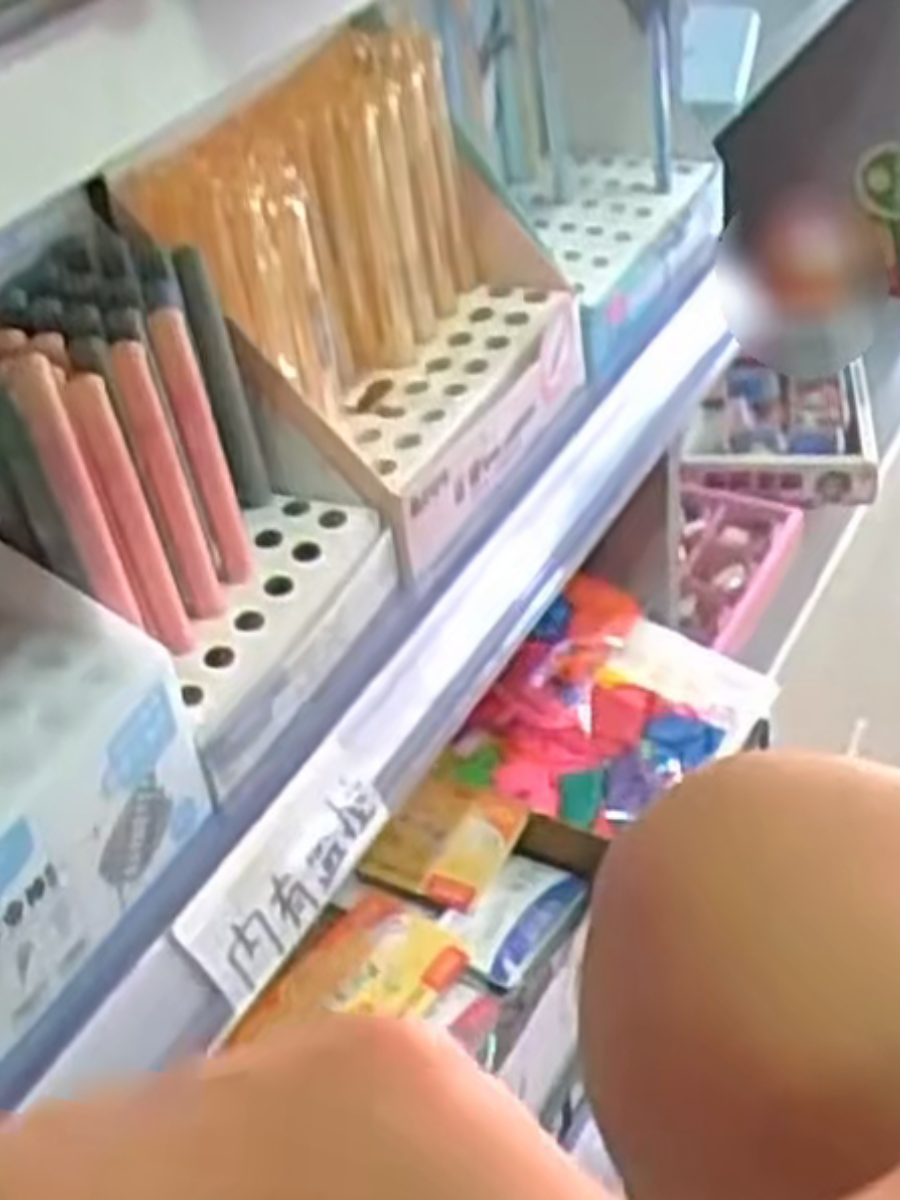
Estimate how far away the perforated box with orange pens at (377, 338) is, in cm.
59.3
